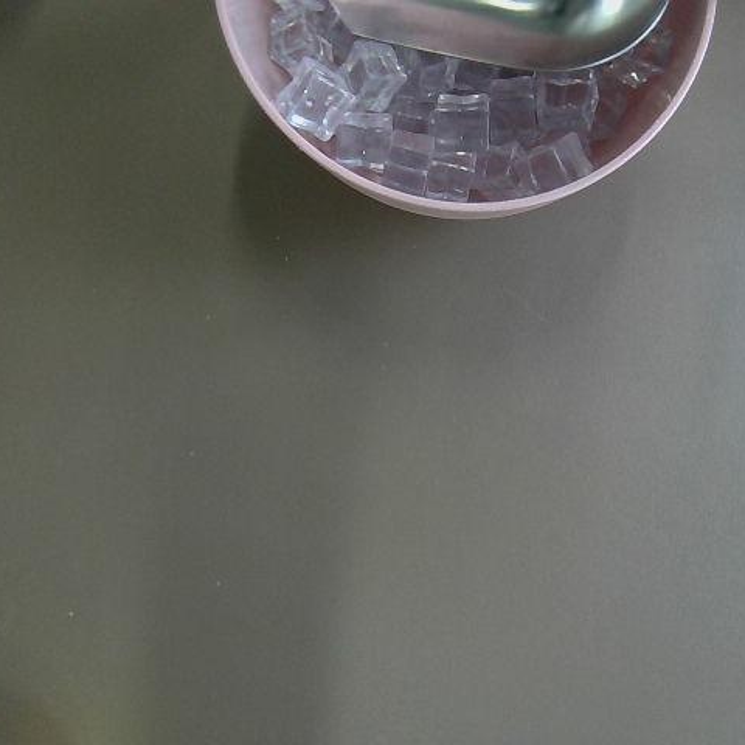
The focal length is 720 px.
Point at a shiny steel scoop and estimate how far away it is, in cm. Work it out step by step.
Pixel: (531, 34)
Endpoints: (359, 34), (646, 34)
Size in pixels = 646 - 359 = 287 px
Actual size: about 12.2 cm
Distance from the camera = focal length * actual size / size in pixels = 720 * 12.2 / 287 = 30.6 cm
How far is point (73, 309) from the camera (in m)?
0.358
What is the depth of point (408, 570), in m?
0.358
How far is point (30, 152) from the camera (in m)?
0.363
